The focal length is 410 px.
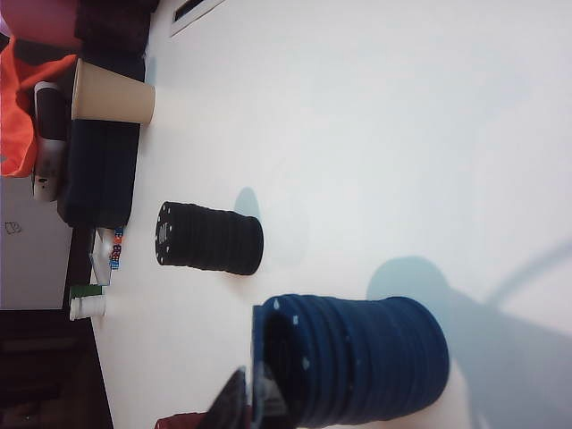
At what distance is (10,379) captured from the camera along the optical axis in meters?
3.071

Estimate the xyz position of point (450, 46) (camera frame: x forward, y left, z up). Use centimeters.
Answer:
(14.5, -5.6, 5.9)

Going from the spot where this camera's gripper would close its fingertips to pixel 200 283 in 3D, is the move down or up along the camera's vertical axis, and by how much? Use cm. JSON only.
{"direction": "down", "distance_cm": 2.2}

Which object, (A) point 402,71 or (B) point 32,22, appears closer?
(A) point 402,71

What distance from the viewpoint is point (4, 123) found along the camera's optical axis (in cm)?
60.1

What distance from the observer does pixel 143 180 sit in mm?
567

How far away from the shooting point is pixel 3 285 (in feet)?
6.778

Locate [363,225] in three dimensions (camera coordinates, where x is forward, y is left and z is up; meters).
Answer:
(0.176, -0.031, -0.005)

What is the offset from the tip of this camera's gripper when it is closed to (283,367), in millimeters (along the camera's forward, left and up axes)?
(22, -7, -8)

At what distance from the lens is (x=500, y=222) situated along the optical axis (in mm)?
124

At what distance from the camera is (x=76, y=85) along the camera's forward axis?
0.497m

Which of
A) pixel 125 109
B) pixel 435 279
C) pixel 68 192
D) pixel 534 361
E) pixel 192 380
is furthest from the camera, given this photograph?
pixel 68 192

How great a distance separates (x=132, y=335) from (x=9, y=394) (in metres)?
3.432

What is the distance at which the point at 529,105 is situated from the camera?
0.119 m

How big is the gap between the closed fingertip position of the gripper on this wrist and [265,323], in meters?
0.031

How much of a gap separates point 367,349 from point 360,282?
0.057m

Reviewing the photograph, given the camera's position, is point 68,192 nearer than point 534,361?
No

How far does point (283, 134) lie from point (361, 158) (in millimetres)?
77

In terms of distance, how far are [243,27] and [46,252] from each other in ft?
7.297

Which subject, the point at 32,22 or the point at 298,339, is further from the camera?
the point at 32,22

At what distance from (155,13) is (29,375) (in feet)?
11.386

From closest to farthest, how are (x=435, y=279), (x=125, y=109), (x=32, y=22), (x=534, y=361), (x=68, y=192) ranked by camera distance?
1. (x=534, y=361)
2. (x=435, y=279)
3. (x=125, y=109)
4. (x=68, y=192)
5. (x=32, y=22)

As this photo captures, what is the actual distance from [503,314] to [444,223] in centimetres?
3.4

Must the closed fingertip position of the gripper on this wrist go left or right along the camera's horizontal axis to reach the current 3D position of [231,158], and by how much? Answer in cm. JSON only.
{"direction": "left", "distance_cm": 3.6}

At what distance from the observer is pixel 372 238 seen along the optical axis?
17.0cm

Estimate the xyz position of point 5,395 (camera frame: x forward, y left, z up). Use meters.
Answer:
(3.072, 2.170, -1.387)

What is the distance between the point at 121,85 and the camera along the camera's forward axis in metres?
0.522
